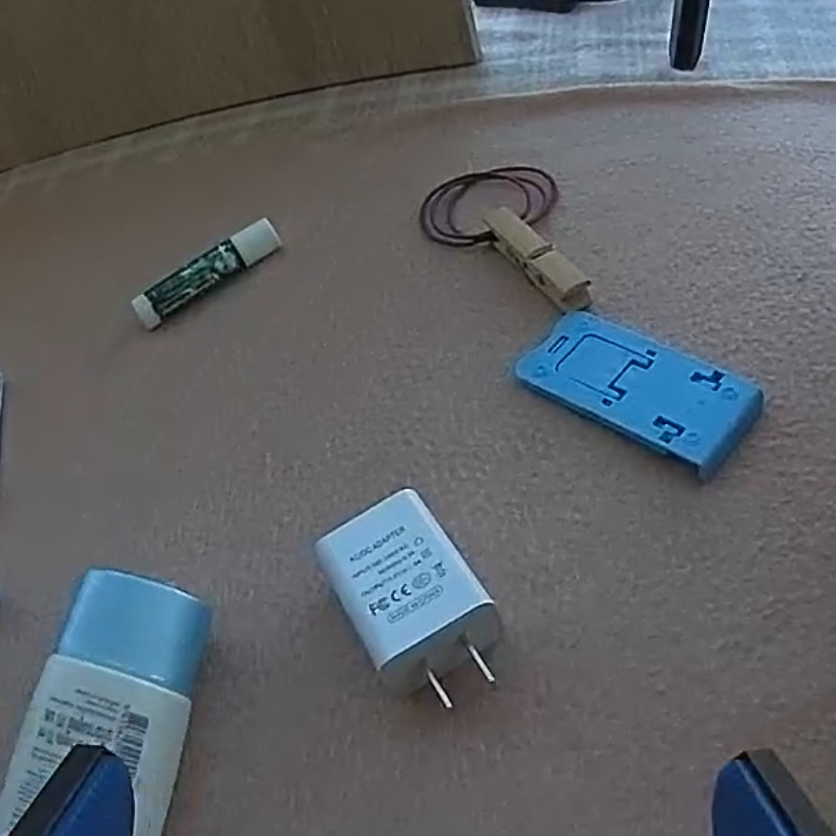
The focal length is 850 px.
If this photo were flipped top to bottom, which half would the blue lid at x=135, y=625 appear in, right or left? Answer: Left.
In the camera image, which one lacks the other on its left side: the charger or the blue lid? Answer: The blue lid.
